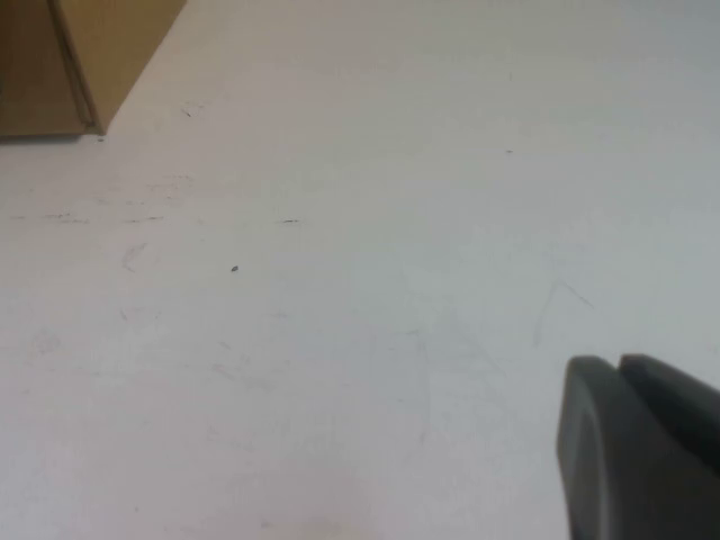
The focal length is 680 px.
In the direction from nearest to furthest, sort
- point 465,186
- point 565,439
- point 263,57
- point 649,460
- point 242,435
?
point 649,460, point 565,439, point 242,435, point 465,186, point 263,57

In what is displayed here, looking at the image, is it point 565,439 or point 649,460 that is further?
point 565,439

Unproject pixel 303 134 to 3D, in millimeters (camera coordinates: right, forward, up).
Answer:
(-30, 433, 91)

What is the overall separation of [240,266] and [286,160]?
99mm

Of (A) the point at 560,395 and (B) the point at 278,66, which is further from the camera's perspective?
(B) the point at 278,66

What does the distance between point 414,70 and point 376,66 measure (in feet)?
0.095

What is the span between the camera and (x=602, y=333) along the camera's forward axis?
29.4 centimetres

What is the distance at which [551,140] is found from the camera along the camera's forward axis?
41.5 cm

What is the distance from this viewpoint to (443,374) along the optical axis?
0.921 ft

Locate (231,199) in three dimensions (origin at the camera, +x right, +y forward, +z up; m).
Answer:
(-0.067, 0.382, 0.044)

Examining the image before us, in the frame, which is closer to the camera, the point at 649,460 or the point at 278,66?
the point at 649,460

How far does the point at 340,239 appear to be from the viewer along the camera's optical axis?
1.150 ft

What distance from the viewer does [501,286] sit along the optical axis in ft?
1.047

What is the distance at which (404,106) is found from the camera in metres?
0.455

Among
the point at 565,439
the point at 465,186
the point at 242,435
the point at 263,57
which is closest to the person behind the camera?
the point at 565,439

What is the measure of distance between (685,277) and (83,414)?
27.1 centimetres

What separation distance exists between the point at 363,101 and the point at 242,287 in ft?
0.638

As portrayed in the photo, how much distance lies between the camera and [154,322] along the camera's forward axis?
311 mm

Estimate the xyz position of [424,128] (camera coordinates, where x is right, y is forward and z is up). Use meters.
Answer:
(0.047, 0.431, 0.095)

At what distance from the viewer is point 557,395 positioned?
0.271m

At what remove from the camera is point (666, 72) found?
0.474 m

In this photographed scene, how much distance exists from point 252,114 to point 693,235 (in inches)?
10.88
